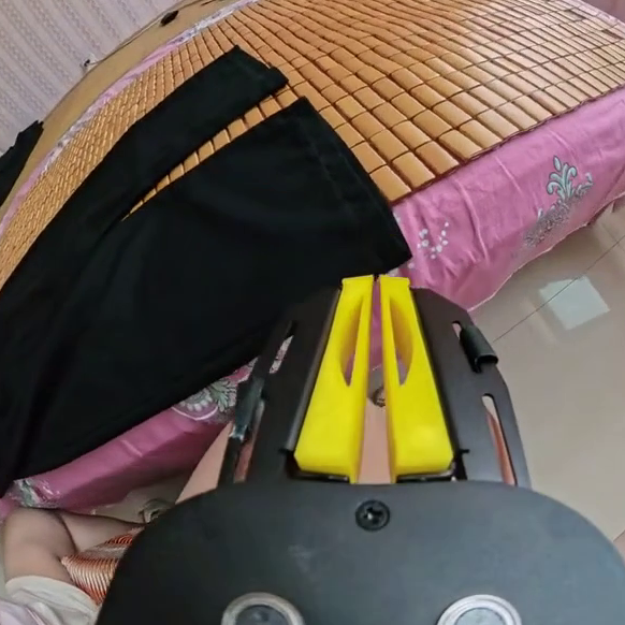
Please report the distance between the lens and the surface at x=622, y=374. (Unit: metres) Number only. 0.448
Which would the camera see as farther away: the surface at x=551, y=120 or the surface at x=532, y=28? surface at x=532, y=28
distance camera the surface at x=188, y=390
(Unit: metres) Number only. 0.257
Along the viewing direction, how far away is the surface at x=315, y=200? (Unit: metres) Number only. 0.238
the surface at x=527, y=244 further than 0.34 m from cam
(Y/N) N
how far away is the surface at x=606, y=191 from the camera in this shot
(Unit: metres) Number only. 0.228
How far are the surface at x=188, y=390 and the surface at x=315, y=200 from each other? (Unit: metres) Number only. 0.197
